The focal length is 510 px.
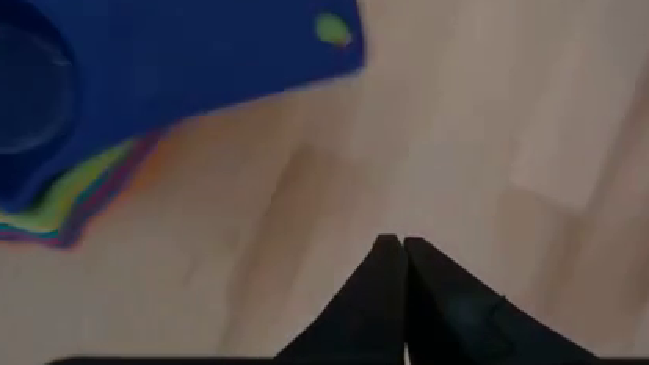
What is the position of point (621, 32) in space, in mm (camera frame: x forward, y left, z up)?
(220, -136, 69)

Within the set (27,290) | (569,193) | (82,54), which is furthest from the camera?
(569,193)

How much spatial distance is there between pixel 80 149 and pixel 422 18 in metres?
0.142

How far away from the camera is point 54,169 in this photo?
13.5 centimetres

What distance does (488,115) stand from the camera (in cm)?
21.7

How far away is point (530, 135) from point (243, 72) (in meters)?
0.139

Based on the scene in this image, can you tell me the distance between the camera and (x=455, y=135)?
216mm

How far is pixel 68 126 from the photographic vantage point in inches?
5.49

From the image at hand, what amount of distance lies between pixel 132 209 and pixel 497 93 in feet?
0.522

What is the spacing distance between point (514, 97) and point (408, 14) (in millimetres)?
59

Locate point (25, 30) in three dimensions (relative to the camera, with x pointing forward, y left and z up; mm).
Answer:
(138, 78, 40)

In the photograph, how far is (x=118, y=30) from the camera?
0.430ft

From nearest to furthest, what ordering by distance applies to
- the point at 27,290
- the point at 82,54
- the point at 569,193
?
the point at 82,54 < the point at 27,290 < the point at 569,193

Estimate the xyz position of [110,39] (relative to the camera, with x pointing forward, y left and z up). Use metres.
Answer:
(0.131, 0.053, 0.036)

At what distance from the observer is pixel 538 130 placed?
22.0 centimetres

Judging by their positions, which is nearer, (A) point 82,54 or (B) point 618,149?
(A) point 82,54

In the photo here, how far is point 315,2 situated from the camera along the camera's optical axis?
146mm

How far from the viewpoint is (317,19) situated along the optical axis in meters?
0.147

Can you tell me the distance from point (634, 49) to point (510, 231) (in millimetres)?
102

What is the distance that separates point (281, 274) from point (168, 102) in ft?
0.331

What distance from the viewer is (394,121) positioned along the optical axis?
0.698ft

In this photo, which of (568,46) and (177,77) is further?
(568,46)

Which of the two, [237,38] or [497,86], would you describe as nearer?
[237,38]
